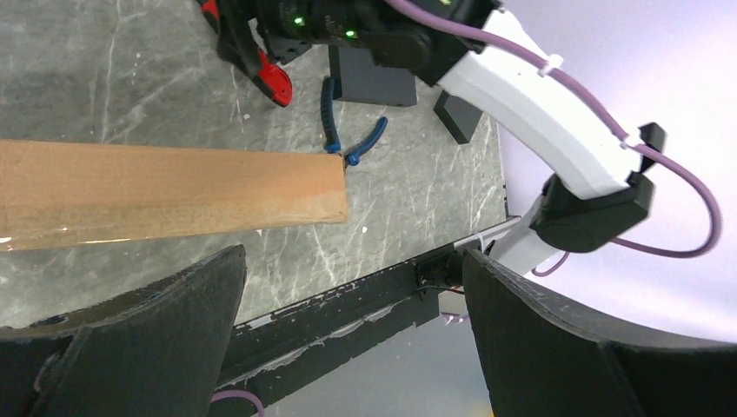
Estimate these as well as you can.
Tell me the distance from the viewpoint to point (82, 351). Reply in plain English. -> Looks like 2.6 inches.
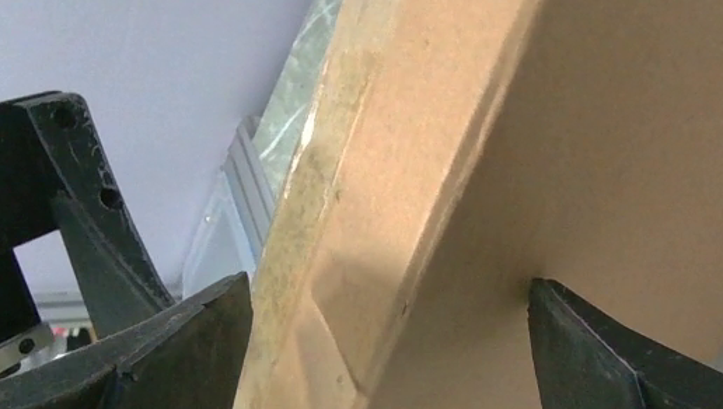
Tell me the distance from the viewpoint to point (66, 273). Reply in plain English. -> Looks like 29.4 inches.
